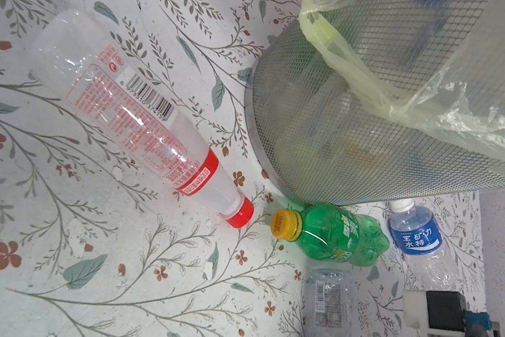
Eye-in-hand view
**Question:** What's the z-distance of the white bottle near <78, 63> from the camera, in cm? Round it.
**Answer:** Roughly 18 centimeters.

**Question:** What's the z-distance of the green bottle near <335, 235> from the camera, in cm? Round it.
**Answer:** Roughly 31 centimeters.

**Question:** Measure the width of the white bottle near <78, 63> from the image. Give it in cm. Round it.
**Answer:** Roughly 5 centimeters.

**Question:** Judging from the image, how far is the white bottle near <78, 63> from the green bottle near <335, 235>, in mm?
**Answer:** Roughly 263 millimeters.

